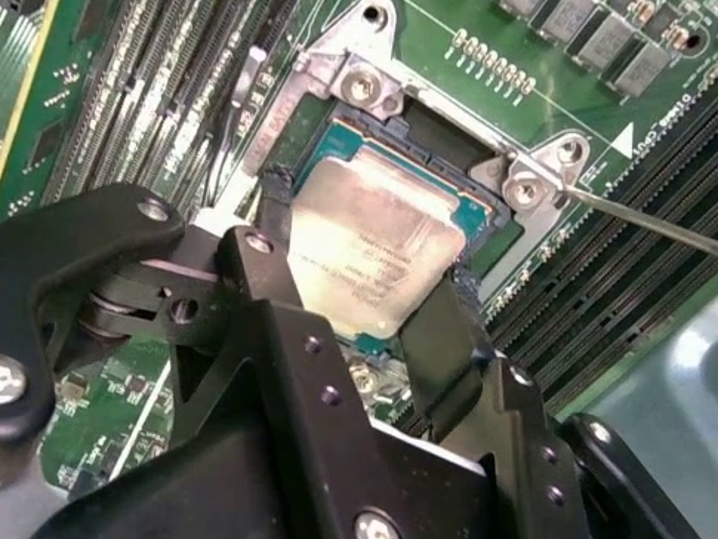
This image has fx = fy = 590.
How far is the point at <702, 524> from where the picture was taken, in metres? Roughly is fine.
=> 0.14 m
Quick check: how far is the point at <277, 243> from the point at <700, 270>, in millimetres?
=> 114 mm
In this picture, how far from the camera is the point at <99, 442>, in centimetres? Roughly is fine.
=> 19 cm
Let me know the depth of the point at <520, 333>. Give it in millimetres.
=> 169 mm
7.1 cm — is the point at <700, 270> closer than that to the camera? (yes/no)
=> no
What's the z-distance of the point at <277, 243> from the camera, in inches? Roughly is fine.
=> 4 in
